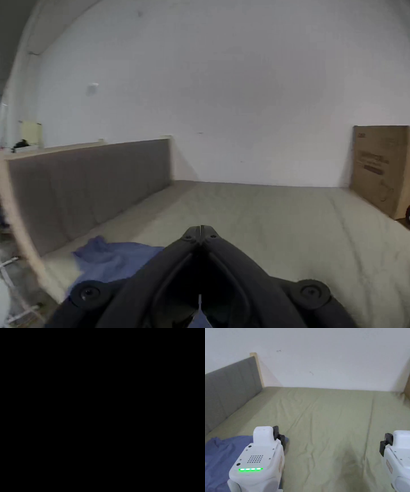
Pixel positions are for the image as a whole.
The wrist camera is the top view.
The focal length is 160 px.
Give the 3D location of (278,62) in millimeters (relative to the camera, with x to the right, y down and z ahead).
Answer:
(565, -764, 989)

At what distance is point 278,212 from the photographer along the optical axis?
2.375ft

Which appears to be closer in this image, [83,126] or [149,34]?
[149,34]

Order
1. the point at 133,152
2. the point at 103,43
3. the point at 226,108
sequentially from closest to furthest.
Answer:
the point at 133,152, the point at 226,108, the point at 103,43

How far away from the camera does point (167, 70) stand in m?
1.224

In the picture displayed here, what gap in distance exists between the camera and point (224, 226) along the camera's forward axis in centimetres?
64.2

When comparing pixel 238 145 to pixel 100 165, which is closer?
pixel 100 165

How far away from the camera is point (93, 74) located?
1449mm

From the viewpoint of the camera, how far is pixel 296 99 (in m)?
1.014

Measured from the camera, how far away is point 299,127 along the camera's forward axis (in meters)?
1.049

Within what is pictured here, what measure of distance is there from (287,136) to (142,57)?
1.468 m

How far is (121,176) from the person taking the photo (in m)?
0.770

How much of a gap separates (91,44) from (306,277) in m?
2.806

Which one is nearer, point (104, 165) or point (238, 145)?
point (104, 165)

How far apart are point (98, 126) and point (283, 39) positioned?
6.633ft

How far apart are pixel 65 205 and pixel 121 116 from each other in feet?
3.977

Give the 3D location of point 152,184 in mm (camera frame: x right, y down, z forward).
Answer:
(-347, 137, 1042)

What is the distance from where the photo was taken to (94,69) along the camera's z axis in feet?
4.686

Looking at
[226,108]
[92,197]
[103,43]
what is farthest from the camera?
[103,43]

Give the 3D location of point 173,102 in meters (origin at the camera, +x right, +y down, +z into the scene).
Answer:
(-0.263, -0.513, 1.268)

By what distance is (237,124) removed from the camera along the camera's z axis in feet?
3.841

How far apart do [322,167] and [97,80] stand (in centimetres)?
242.6

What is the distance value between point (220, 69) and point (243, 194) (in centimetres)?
94.4
